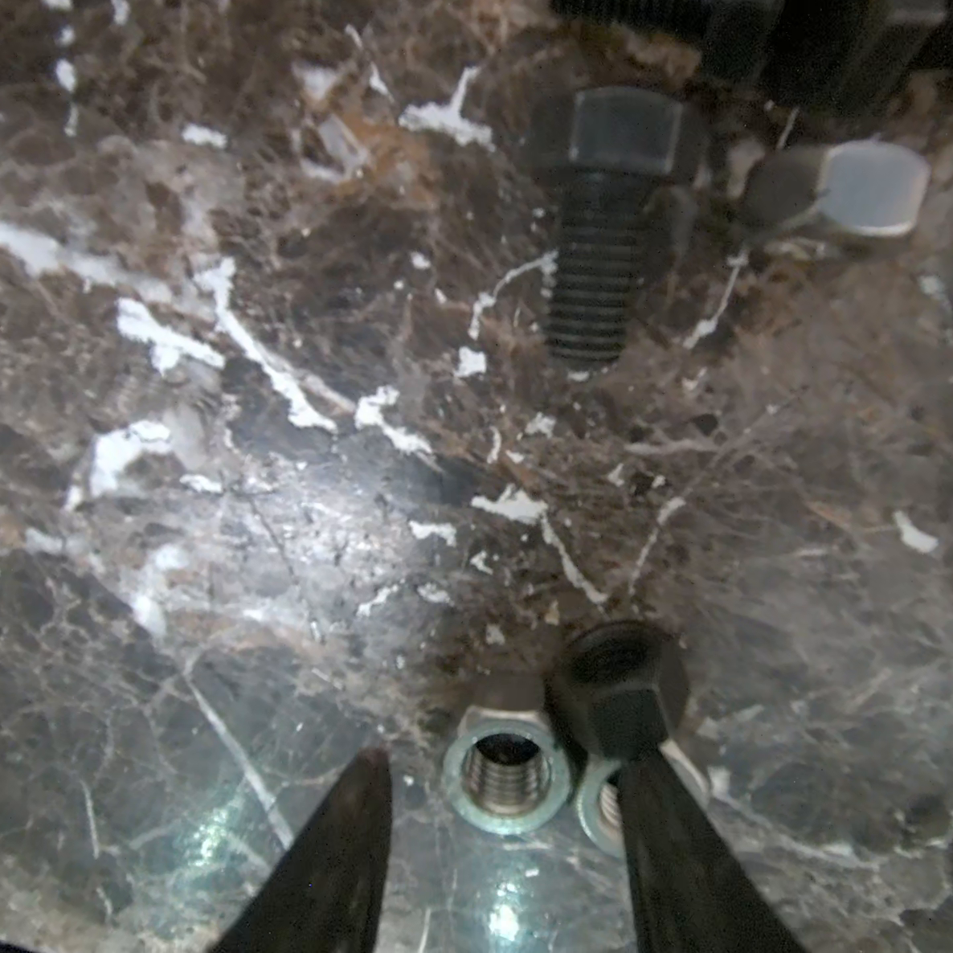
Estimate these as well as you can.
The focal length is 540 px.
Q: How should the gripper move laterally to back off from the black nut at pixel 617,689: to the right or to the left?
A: left
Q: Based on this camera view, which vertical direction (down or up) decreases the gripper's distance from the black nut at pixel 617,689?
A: up
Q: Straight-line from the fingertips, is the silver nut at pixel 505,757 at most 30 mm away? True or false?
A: true
